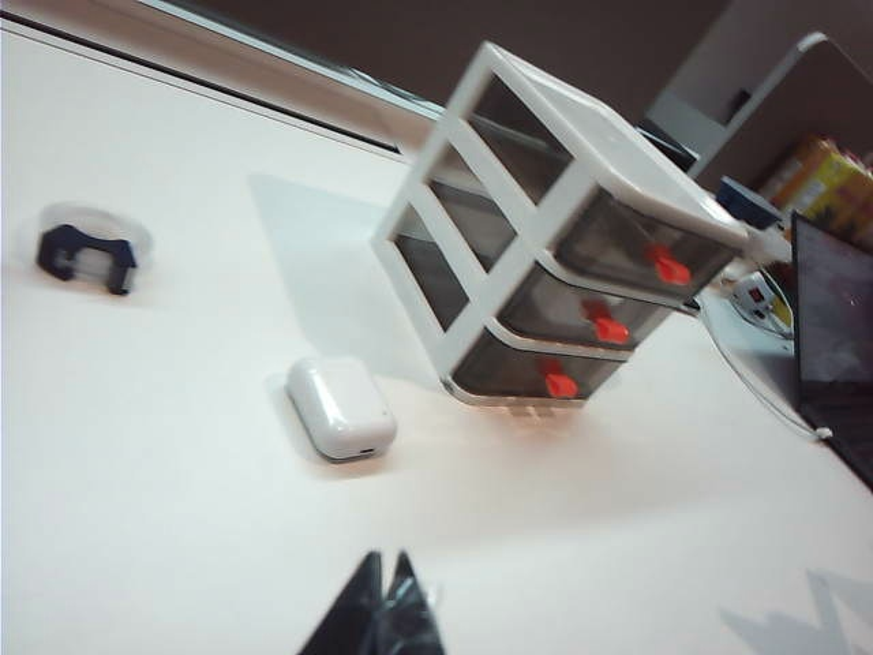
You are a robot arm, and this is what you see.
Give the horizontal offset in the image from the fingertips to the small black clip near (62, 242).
Left: 16.2 centimetres.
